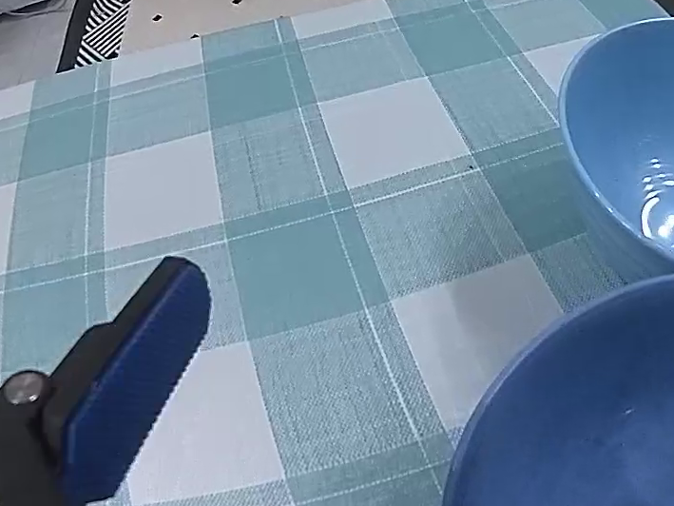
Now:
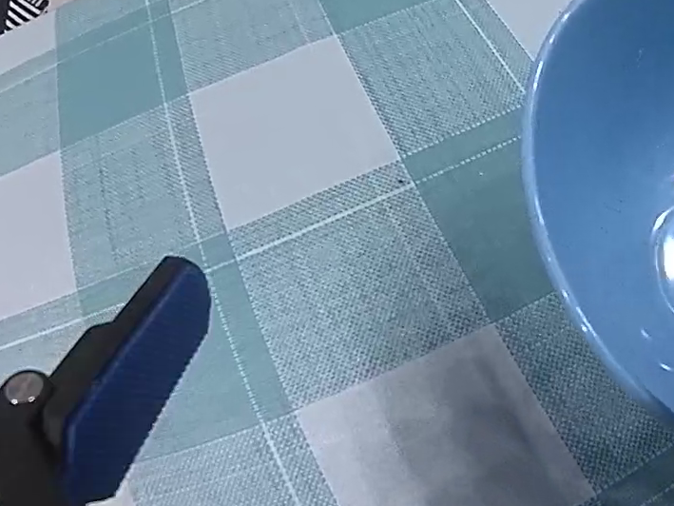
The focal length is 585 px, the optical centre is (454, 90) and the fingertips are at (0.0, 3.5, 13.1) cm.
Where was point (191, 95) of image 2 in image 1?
[319, 104]
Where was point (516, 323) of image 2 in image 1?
[545, 254]
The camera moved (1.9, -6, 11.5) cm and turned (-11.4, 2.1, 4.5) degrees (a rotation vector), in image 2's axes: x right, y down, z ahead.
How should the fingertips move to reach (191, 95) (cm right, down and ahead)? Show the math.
In image 1: (319, 104)
Lens distortion: too large to triangulate
Depth by eye: about 25.4 cm
Right of the camera: about -12.3 cm
Down from the camera: about 0.2 cm
Offset = (right, down, depth) - fingertips = (-12.3, 0.2, 25.4) - (0.0, 3.5, 13.1) = (-12.3, -3.3, 12.3) cm
Is that point where the fingertips would close? no
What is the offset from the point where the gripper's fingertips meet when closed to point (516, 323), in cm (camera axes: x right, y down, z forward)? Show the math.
In image 1: (545, 254)
Lens distortion: significant, but it mostly cancels in the depth
Without the rotation = (545, 254) rotated by (11.4, -2.1, -4.5) degrees = (528, 127)
Disparity in y = 127 - 323 = -196 px
Pixels from centre = 127 - 90 = 37 px
Depth = (focal length * move down - pixels from centre * move ahead) / disparity = (585 * (-6) - 37 * 11.5) / (-196) = (-3510 - 425.5) / (-196) = -3935.5 / (-196) = 20.1 cm
Right of the camera: about 2.3 cm
Down from the camera: about 8.5 cm
Offset = (right, down, depth) - fingertips = (2.3, 8.5, 20.1) - (0.0, 3.5, 13.1) = (2.3, 5.0, 7.0) cm
Is that point where the fingertips would close? no
